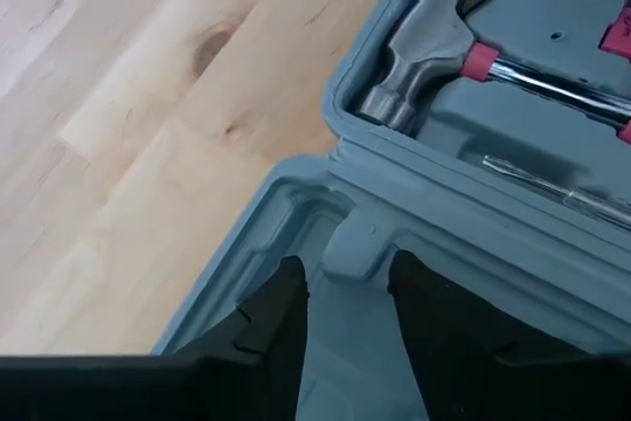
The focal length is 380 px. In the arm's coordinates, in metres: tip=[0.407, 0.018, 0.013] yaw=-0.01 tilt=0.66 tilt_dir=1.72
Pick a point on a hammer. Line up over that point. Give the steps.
Hammer: pixel (435, 50)
Where the gripper would land: (354, 281)
Offset right in the picture ≈ 0.028 m
Offset up in the picture ≈ 0.072 m
Picture right, in the arm's axes = (cos(yaw), sin(yaw)) = (cos(-0.01), sin(-0.01)) = (1.000, -0.010)
Picture up, in the arm's axes = (-sin(yaw), cos(yaw)) = (0.010, 1.000)
Move = offset right · picture right + offset up · picture up = 0.028 · (1.000, -0.010) + 0.072 · (0.010, 1.000) = (0.029, 0.072) m
New position = tip + move = (0.407, 0.018) + (0.029, 0.072) = (0.436, 0.090) m
Distance to move = √(0.029² + 0.072²) = 0.078 m
Already lined up (within 0.02 m)? 0.078 ≥ 0.02, so no
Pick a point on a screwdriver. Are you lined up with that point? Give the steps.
Screwdriver: pixel (616, 212)
Where the gripper would land: (354, 281)
Offset right in the picture ≈ 0.077 m
Offset up in the picture ≈ 0.019 m
Picture right, in the arm's axes = (cos(yaw), sin(yaw)) = (cos(-0.01), sin(-0.01)) = (1.000, -0.010)
Picture up, in the arm's axes = (-sin(yaw), cos(yaw)) = (0.010, 1.000)
Move = offset right · picture right + offset up · picture up = 0.077 · (1.000, -0.010) + 0.019 · (0.010, 1.000) = (0.077, 0.018) m
New position = tip + move = (0.407, 0.018) + (0.077, 0.018) = (0.484, 0.036) m
Distance to move = √(0.077² + 0.018²) = 0.079 m
Lined up (within 0.02 m)? 0.079 ≥ 0.02, so no
